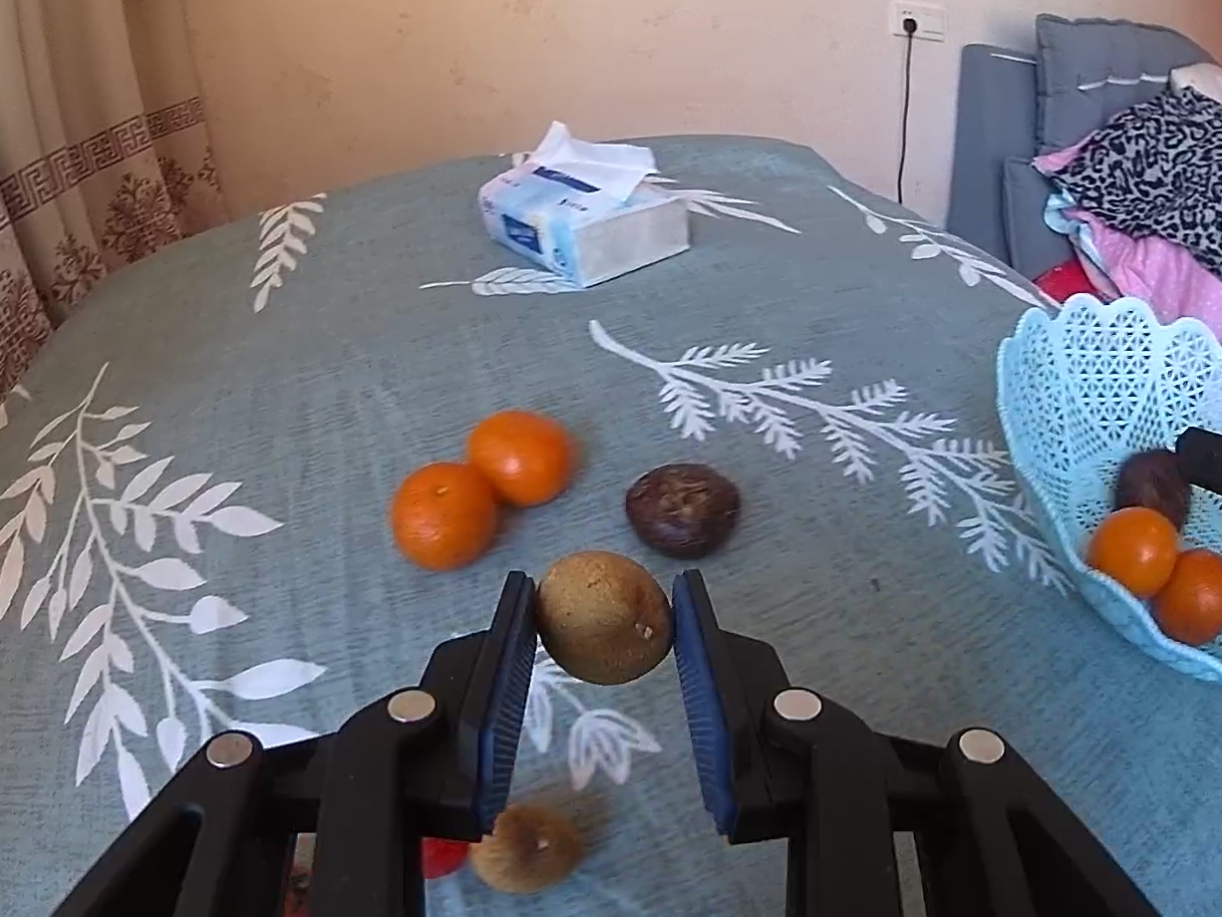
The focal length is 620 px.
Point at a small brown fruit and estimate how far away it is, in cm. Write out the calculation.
Pixel: (679, 505)
Edges: (626, 511), (739, 511)
Apparent span = 739 − 626 = 113 px
True span ≈ 4.0 cm
Distance from the camera = focal length × true span / apparent span = 620 × 4.0 / 113 = 21.9 cm
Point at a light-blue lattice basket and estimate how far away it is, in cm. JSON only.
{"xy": [1099, 384], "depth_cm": 23.5}
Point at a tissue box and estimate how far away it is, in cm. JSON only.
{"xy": [546, 213], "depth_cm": 36.3}
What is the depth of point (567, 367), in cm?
30.9
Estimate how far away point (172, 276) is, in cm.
43.4
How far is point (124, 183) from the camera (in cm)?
55.9
